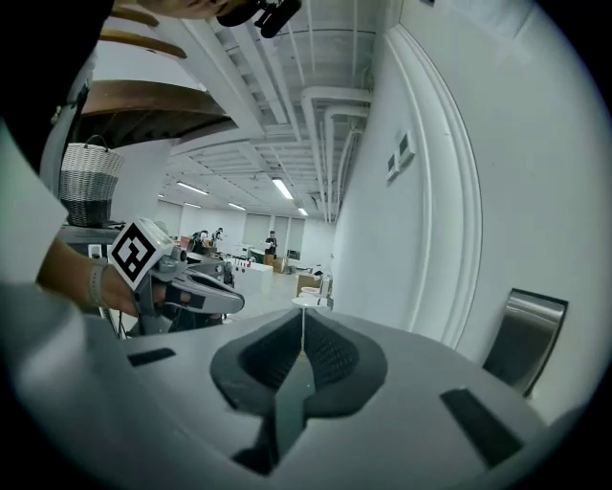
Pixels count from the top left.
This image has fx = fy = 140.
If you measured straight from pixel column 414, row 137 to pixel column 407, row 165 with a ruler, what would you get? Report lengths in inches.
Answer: That's roughly 3.3 in.
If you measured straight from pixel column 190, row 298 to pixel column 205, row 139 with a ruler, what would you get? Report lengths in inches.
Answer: That's roughly 90.6 in.
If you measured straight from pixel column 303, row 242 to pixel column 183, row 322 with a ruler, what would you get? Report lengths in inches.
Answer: That's roughly 169.7 in.
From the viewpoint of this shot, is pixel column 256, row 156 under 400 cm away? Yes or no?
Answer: yes
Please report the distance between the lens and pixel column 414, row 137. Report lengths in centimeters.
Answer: Roughly 29.2 cm.
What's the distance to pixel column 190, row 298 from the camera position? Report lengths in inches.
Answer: 5.6 in.
